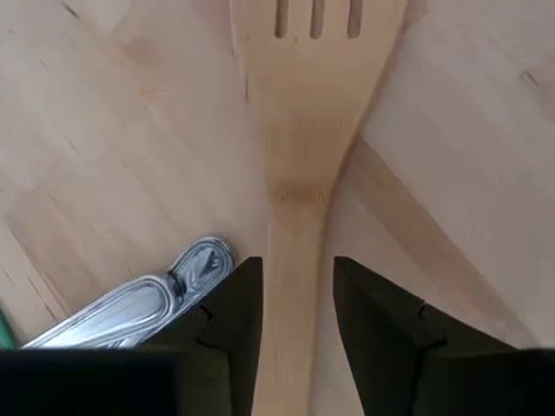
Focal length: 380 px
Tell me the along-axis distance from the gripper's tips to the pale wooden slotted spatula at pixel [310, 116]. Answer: Roughly 3.2 cm.
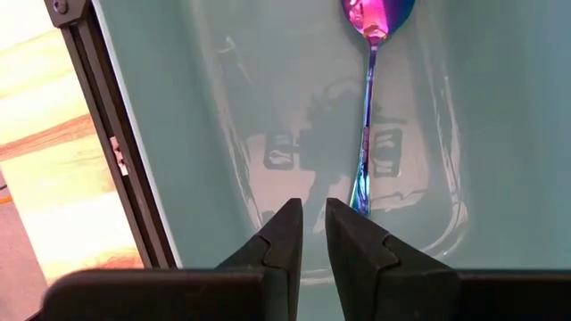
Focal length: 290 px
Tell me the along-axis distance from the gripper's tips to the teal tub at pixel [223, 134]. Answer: Roughly 9.6 cm.
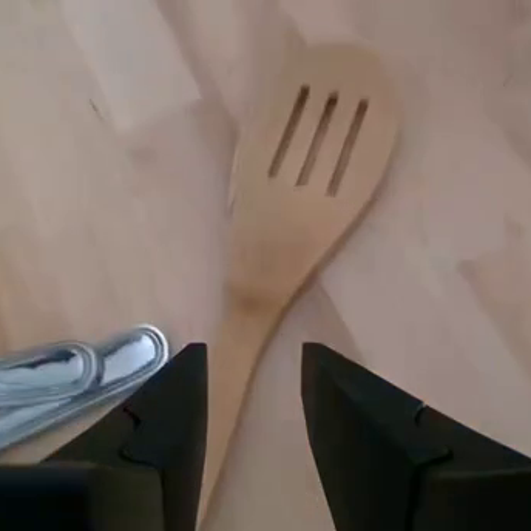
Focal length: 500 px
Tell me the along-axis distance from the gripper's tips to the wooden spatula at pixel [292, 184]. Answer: Roughly 10.6 cm.
